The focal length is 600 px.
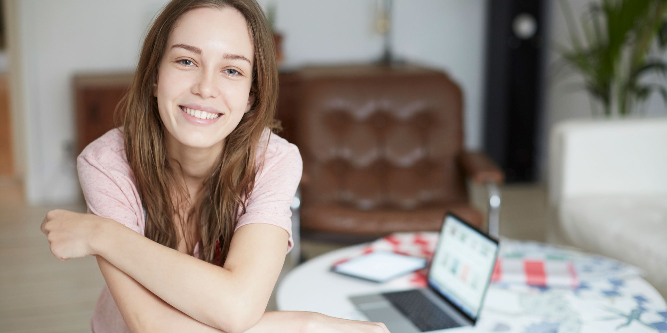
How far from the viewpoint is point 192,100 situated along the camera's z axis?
100cm

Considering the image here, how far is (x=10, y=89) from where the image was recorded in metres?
3.85

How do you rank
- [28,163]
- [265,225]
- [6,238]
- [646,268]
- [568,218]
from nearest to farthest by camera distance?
[265,225] → [646,268] → [568,218] → [6,238] → [28,163]

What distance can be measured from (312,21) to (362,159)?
151cm

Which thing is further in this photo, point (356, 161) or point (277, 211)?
point (356, 161)

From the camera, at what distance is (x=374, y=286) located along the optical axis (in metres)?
1.38

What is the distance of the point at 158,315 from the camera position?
96cm

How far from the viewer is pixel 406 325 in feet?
3.86

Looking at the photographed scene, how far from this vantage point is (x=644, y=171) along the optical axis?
243 centimetres

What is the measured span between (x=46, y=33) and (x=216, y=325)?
3168mm

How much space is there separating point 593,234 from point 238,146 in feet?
5.01

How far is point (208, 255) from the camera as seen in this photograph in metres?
1.14

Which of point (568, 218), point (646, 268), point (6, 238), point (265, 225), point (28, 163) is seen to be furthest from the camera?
point (28, 163)

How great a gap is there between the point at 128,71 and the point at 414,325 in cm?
304

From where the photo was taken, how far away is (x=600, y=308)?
1249 mm

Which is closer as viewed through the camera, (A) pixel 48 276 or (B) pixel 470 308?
(B) pixel 470 308

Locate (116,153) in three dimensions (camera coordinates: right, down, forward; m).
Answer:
(-0.40, -0.02, 1.09)

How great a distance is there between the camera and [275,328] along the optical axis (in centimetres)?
100

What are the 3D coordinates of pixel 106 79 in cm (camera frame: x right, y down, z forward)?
(-129, -50, 343)

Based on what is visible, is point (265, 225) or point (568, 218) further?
point (568, 218)

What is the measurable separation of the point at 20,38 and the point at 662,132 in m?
3.36

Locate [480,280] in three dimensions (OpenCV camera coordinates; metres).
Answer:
(0.29, 0.23, 1.20)

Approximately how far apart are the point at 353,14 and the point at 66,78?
182 cm
